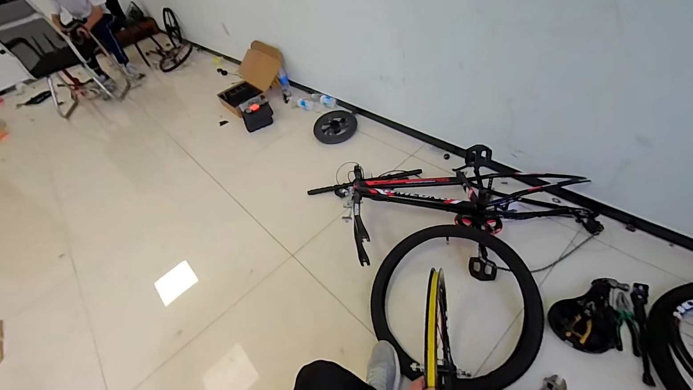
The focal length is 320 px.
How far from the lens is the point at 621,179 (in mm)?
1154

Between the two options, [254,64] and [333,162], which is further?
[254,64]

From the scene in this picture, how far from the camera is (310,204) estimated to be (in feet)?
5.146

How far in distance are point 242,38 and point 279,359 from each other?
2368 millimetres

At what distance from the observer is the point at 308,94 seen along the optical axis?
2.244 metres

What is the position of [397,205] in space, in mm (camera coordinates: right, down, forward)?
(219, 46, 1371)

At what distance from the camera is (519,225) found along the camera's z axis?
47.92 inches

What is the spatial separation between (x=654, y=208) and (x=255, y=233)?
1.568 metres

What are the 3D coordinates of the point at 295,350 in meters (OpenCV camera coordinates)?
(-0.182, 0.557, 1.153)

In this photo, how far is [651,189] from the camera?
3.512ft

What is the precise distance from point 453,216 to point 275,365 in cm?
85.4

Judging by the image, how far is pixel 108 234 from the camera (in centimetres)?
175.3

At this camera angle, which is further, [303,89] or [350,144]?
[303,89]

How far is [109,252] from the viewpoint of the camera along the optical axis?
5.409 feet

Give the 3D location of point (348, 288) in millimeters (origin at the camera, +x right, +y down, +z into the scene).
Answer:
(6, 357, 1235)

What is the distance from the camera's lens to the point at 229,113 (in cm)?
227.8

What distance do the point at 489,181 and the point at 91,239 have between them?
6.805 feet

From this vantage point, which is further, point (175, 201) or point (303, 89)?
point (303, 89)

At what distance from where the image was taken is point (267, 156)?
1.926 meters

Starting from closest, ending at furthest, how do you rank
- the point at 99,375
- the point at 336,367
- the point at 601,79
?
the point at 336,367, the point at 601,79, the point at 99,375

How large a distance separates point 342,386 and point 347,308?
24.73 inches

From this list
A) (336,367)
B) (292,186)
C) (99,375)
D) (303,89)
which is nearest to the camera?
(336,367)

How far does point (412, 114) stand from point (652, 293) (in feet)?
3.893
